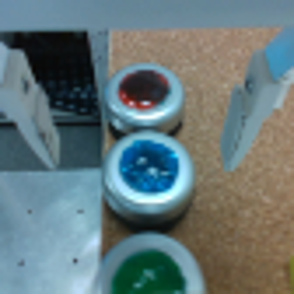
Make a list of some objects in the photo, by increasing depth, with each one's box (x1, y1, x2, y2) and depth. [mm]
1. silver jar blue gem: [102, 130, 196, 224]; 253 mm
2. silver metal plate: [0, 168, 102, 294]; 746 mm
3. black keyboard: [14, 32, 98, 119]; 1992 mm

